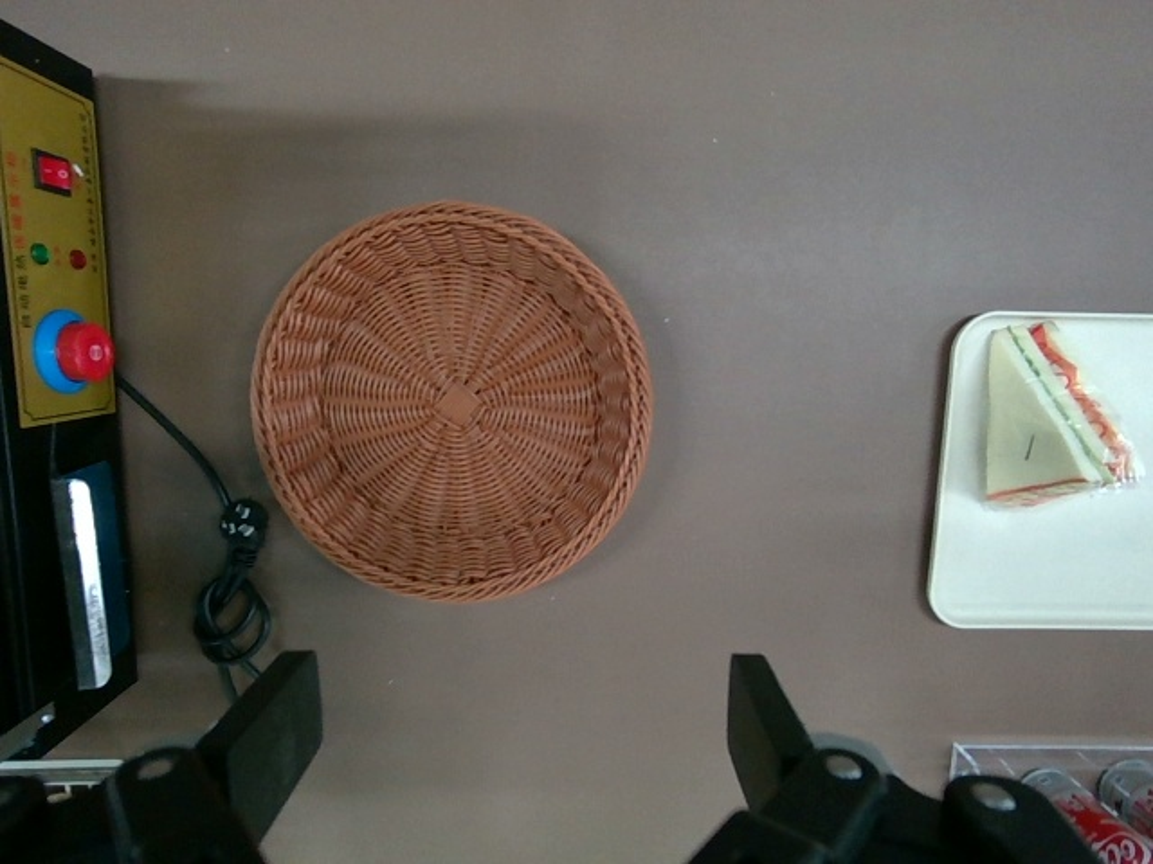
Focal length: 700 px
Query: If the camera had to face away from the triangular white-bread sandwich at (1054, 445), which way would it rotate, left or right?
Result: left
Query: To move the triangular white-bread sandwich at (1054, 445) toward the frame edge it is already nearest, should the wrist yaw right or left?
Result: left
